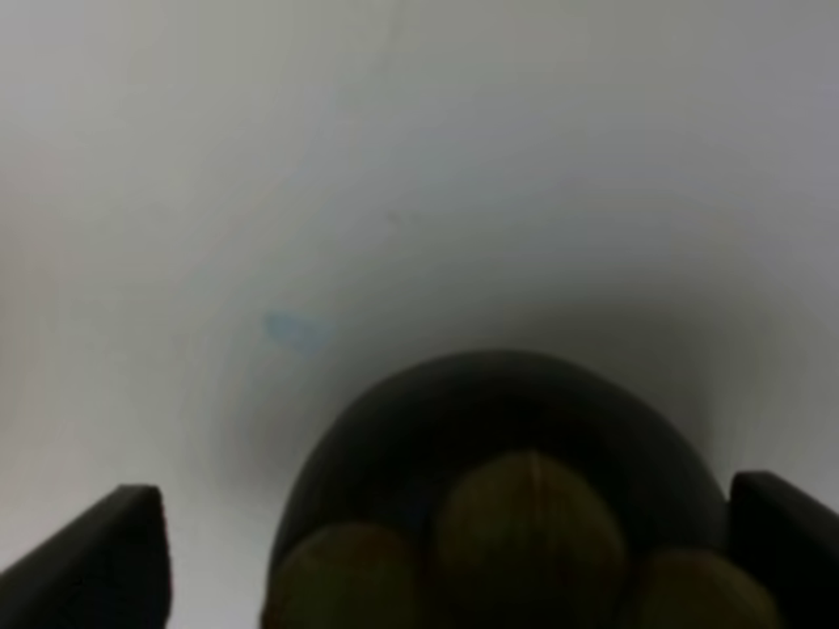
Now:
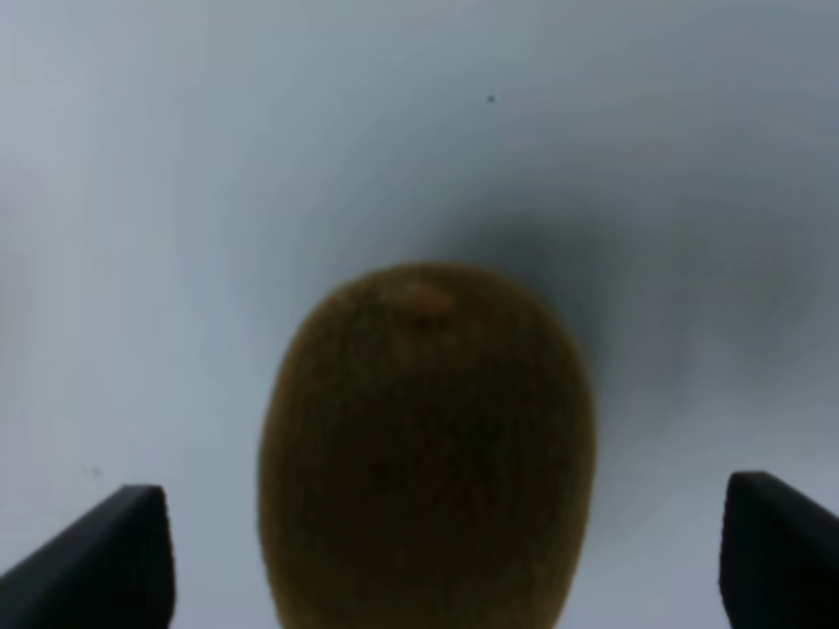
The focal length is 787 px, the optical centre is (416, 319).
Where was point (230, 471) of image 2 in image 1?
out of view
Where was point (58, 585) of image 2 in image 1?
on the gripper
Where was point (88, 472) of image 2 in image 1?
out of view
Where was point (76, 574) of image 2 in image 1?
on the gripper
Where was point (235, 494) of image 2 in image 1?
out of view
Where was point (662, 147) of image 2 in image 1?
out of view
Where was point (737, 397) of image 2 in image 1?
out of view
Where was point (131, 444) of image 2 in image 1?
out of view
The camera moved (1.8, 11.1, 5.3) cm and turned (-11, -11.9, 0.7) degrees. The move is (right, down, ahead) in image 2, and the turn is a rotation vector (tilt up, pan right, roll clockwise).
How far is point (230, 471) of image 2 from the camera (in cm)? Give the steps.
Same point in image 1: out of view, so can't triangulate
Estimated depth ≈ 18.1 cm
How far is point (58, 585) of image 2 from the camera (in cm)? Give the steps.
Same point in image 1: it moves with the camera, so can't triangulate
Estimated depth ≈ 9.0 cm
